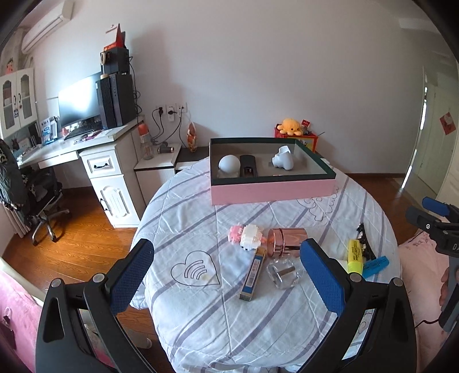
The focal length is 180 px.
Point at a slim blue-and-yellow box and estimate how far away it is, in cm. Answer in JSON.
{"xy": [252, 274], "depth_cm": 20.6}
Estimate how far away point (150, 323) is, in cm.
67.5
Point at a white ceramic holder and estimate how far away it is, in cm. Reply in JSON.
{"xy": [283, 159], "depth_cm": 44.1}
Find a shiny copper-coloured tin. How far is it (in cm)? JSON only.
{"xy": [287, 240], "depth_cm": 22.6}
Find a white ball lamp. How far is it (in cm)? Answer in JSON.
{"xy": [229, 163], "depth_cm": 36.7}
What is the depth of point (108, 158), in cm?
87.8
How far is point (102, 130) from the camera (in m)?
0.954
